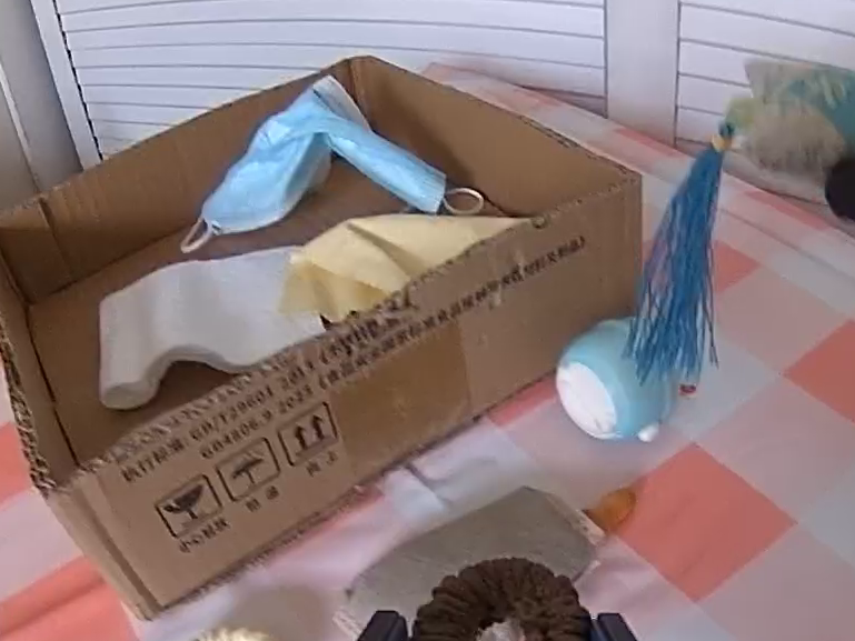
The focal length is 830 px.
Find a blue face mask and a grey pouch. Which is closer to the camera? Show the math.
Blue face mask: pixel (284, 162), depth: about 39.9 cm
Grey pouch: pixel (530, 523), depth: about 29.2 cm
Compare the depths: 29.2 < 39.9
Closer: grey pouch
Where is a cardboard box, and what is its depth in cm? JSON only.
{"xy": [178, 488], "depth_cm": 26.0}
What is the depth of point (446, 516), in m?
0.314
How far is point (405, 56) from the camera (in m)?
0.654
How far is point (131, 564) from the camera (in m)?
0.264
